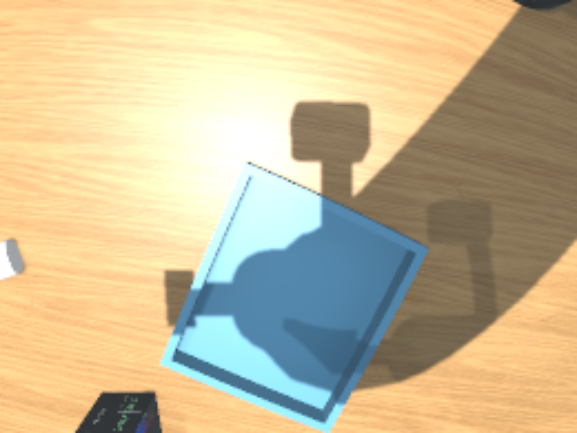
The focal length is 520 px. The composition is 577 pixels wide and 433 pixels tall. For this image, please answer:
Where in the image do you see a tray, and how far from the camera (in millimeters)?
(291, 298), 362 millimeters

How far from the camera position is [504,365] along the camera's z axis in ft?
1.23

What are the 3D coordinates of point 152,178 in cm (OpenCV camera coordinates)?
(-9.4, -2.7, 35.3)

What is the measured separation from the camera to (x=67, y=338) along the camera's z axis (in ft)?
1.20

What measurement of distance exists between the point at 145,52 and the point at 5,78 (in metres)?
0.11

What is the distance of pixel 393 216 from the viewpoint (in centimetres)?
35.9

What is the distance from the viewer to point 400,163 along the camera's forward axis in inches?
13.94

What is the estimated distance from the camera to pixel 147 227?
0.36m

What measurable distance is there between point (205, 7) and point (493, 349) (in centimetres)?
32.7

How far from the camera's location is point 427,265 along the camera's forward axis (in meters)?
0.36

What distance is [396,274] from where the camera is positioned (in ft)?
1.18

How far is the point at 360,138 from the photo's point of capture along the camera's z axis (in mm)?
352

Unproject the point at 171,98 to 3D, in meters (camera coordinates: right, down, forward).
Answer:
(-0.078, -0.082, 0.346)
